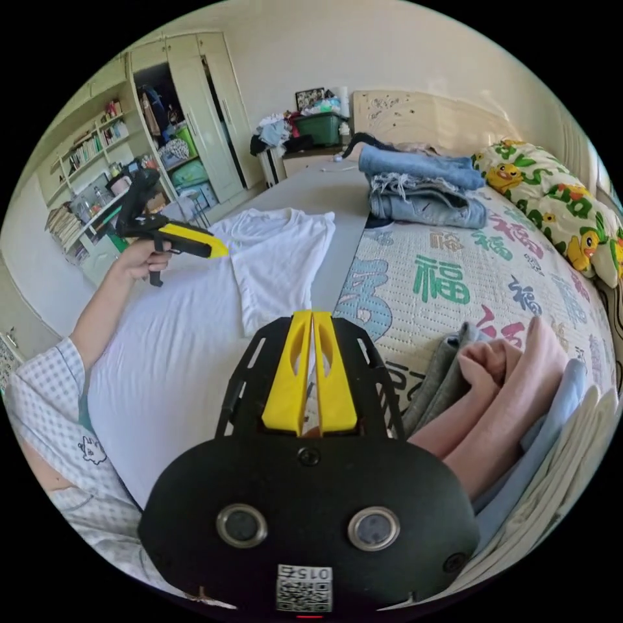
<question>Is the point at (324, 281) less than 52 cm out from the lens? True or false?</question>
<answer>true</answer>
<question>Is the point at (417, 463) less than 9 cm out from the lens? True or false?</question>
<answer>true</answer>
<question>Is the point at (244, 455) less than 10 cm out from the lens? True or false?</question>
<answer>true</answer>
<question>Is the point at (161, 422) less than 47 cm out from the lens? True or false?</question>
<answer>true</answer>
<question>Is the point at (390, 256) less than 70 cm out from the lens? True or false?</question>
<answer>true</answer>
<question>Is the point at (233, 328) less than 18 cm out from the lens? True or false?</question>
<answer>false</answer>
